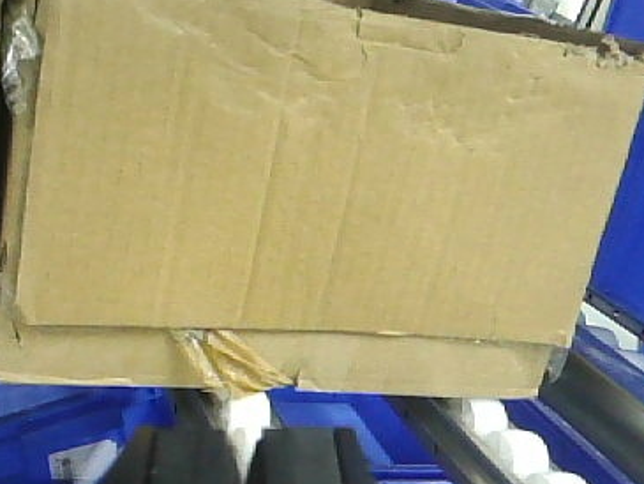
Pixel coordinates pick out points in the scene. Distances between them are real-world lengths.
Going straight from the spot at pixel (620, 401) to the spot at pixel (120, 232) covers 35.7 centimetres.
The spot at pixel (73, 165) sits 35.9 centimetres from the camera.
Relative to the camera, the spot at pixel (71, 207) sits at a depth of 36.5 centimetres.
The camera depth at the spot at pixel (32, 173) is 35.4 centimetres.
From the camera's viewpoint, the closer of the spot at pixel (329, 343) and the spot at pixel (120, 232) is the spot at pixel (120, 232).
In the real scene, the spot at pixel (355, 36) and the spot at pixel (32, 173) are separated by 15.5 centimetres, point to point.
